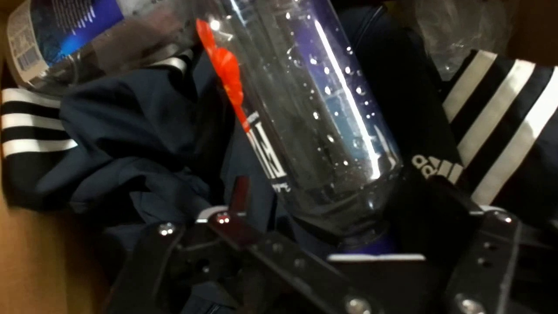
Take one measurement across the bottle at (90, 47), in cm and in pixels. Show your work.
Physical size: about 12.3 cm
Endpoints: (7, 47), (190, 47)
Apparent size = 190 - 7 = 183 px
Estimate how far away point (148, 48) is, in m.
0.19
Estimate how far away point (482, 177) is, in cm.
17.0
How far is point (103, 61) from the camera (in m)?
0.20
